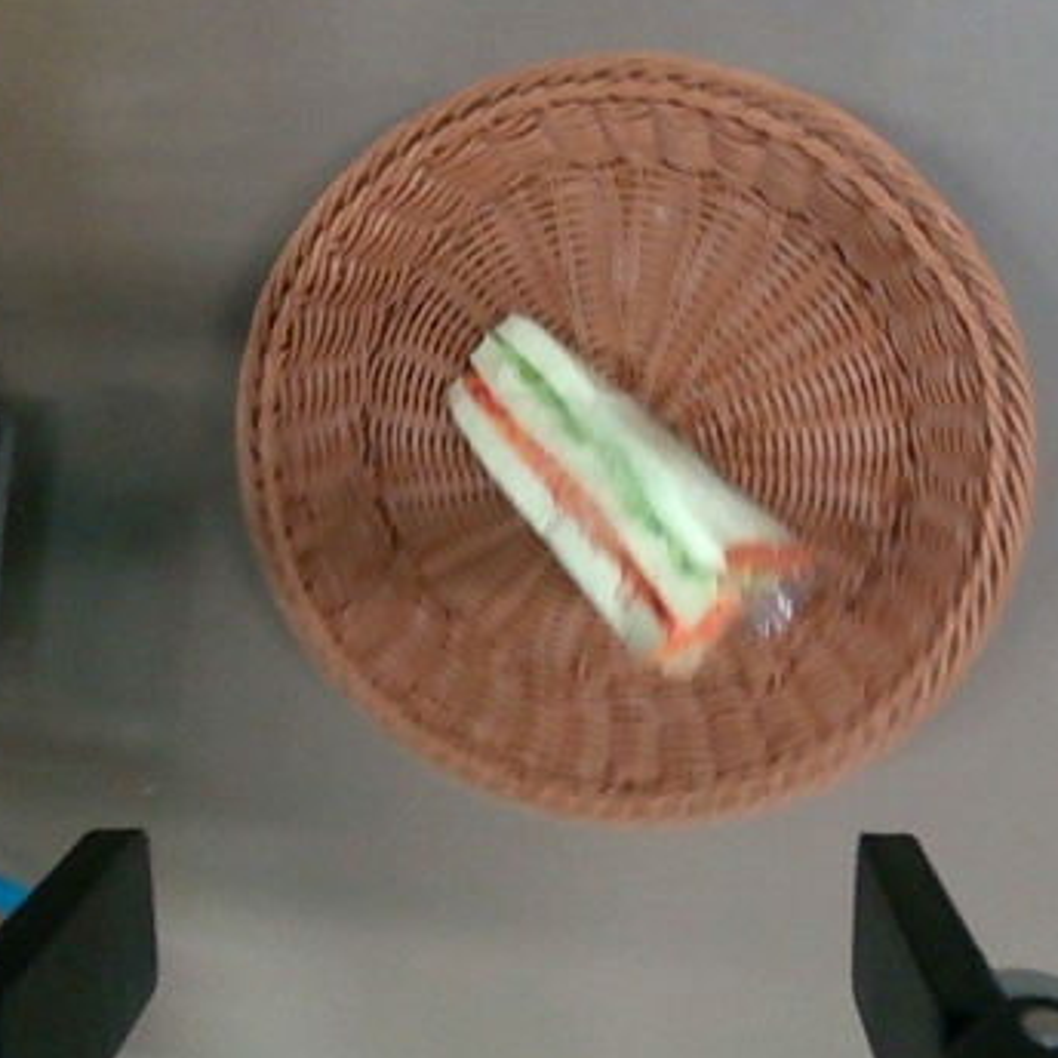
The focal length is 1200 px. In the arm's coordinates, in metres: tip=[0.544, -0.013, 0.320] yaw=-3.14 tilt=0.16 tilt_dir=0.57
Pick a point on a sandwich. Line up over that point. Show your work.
Sandwich: pixel (616, 499)
Spot straight below the gripper: (672, 403)
Error right in the picture ≈ -0.014 m
Error up in the picture ≈ -0.018 m
Picture right, in the arm's axes = (cos(yaw), sin(yaw)) = (cos(-3.14), sin(-3.14)) = (-1.000, -0.002)
Picture up, in the arm's axes = (-sin(yaw), cos(yaw)) = (0.002, -1.000)
Move = error right × picture right + error up × picture up = -0.014 × (-1.000, -0.002) + (-0.018) × (0.002, -1.000) = (0.014, 0.018) m
Target = tip + move = (0.544, -0.013) + (0.014, 0.018) = (0.558, 0.005) m
Length of the move = √(0.014² + 0.018²) = 0.023 m
Lined up already (within 0.02 m)? 0.023 ≥ 0.02, so no
